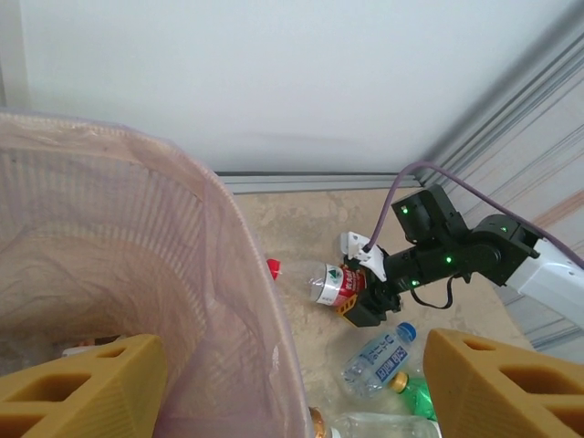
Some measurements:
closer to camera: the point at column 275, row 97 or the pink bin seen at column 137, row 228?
The pink bin seen at column 137, row 228.
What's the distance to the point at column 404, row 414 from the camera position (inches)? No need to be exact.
21 in.
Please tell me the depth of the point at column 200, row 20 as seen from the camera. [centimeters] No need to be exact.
46 cm.
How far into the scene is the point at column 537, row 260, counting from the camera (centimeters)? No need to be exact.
39 cm.
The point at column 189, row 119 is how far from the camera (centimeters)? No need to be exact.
59 cm.
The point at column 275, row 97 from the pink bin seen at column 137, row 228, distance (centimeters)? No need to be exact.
44 cm.
